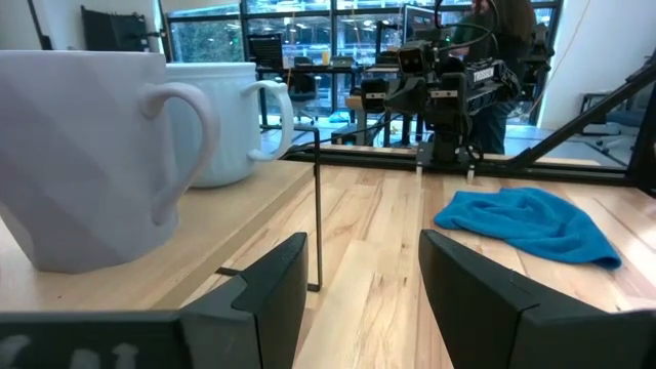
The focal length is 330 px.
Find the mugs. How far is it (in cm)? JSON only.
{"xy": [93, 154], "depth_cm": 14.0}
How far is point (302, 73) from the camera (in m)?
3.975
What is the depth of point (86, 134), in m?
0.136
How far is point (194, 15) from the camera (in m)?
4.503
